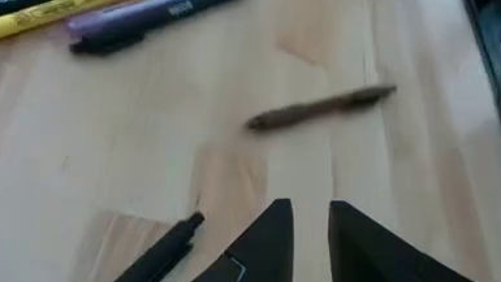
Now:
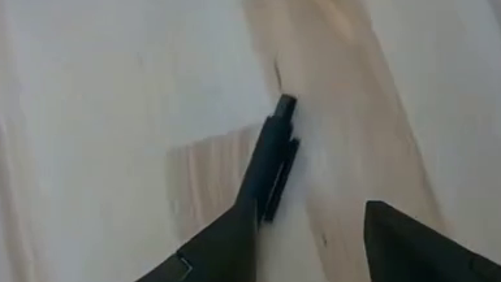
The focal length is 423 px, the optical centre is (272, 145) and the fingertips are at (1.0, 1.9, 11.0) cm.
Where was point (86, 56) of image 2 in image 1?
[77, 120]
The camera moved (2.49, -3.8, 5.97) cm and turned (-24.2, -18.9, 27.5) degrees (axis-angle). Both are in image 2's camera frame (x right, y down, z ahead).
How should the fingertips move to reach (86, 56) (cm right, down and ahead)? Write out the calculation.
In image 1: (77, 120)
Lens distortion: small
Corrected for the turn = (77, 120) rotated by (24.2, 18.9, -27.5) degrees = (185, 6)
Shift in x = 185 - 86 = 99 px
Pixels from centre = 185 - 272 = -87 px
Depth = (focal length × move right - pixels from centre × move ahead) / shift = (423 × 2.49 - (-87) × 5.97) / 99 = (1053.27 - (-519.39)) / 99 = 1572.66 / 99 = 15.9 cm
Right of the camera = (x - centre x) × depth / focal length = (86 - 272) × 15.9 / 423 = -7.0 cm
Down from the camera = (y - centre y) × depth / focal length = (56 - 145) × 15.9 / 423 = -3.3 cm
From the fingertips = (right, down, depth) - fingertips = (-7.0, -3.3, 15.9) - (1.0, 1.9, 11.0) = (-8.0, -5.2, 4.9) cm
Is that point where the fingertips would close? no
